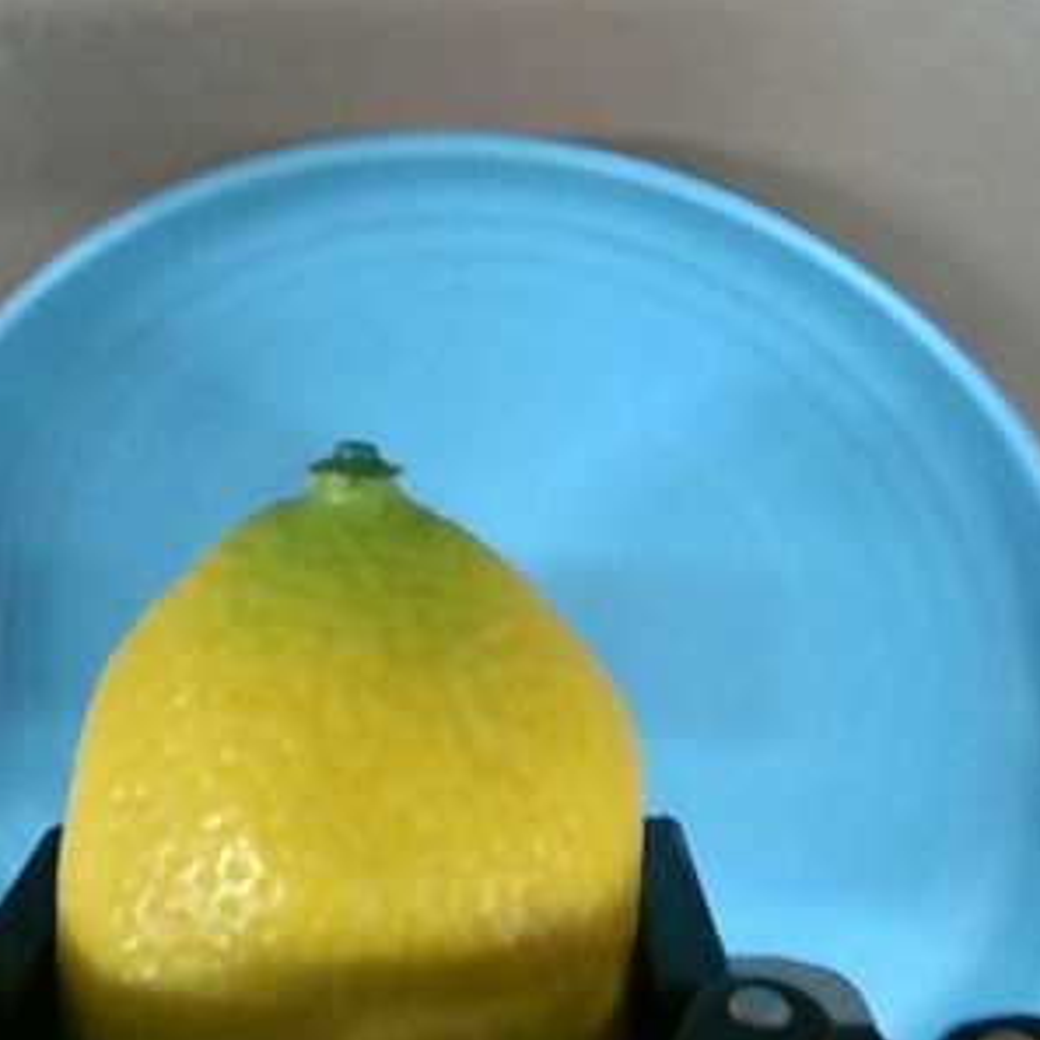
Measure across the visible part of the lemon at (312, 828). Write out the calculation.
Real span ≈ 5.3 cm
Opposite edges: (64, 828), (642, 828)
Span in pixels = 642 - 64 = 578 px
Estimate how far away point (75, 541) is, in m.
0.216
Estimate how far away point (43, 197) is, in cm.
21.9
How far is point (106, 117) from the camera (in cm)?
21.4
